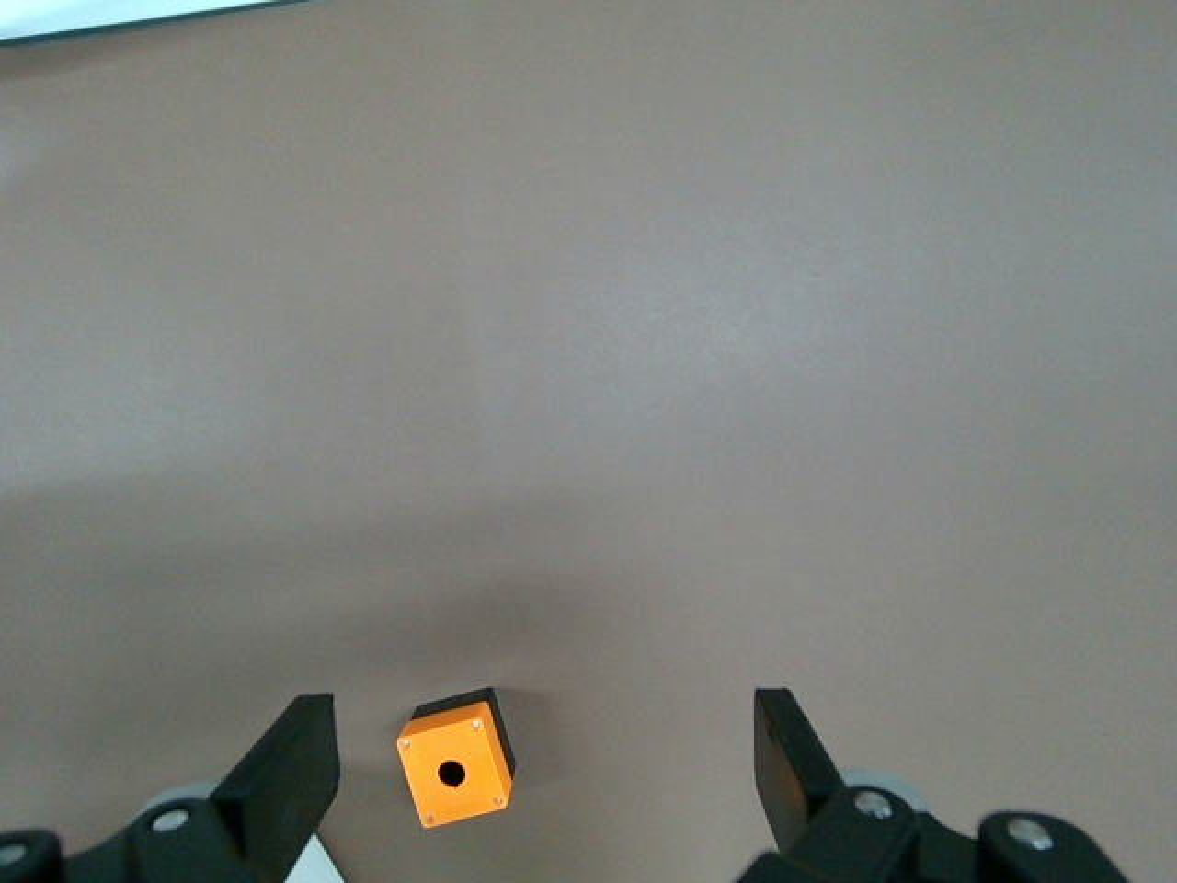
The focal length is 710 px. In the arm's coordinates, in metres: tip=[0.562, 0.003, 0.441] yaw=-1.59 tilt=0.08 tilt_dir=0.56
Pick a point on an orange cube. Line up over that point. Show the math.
Orange cube: at (453, 758)
Spot straight below the gripper: (598, 489)
Error right in the picture ≈ -0.116 m
Error up in the picture ≈ -0.205 m
Picture right, in the arm's axes = (cos(yaw), sin(yaw)) = (cos(-1.59), sin(-1.59)) = (-0.019, -1.000)
Picture up, in the arm's axes = (-sin(yaw), cos(yaw)) = (1.000, -0.019)
Move = error right × picture right + error up × picture up = -0.116 × (-0.019, -1.000) + (-0.205) × (1.000, -0.019) = (-0.203, 0.120) m
Goal = tip + move = (0.562, 0.003) + (-0.203, 0.120) = (0.359, 0.123) m
Length of the move = √((-0.203)² + 0.120²) = 0.236 m
Lined up before the move (within 0.02 m)? 0.236 ≥ 0.02, so no
